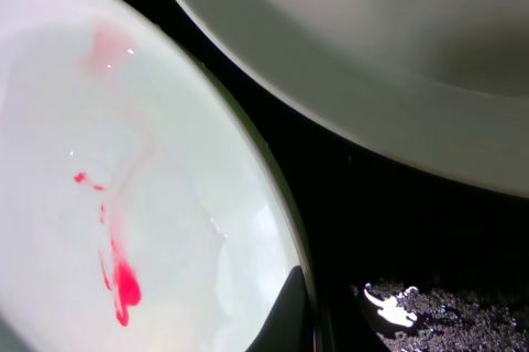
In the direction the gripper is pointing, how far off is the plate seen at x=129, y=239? About 0.8 in
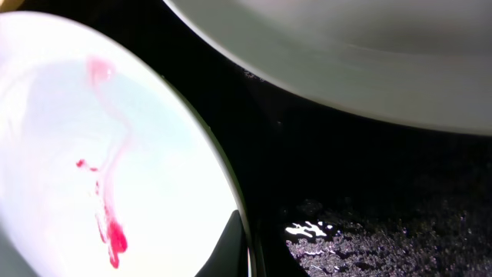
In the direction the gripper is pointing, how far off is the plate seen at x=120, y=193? About 0.8 in
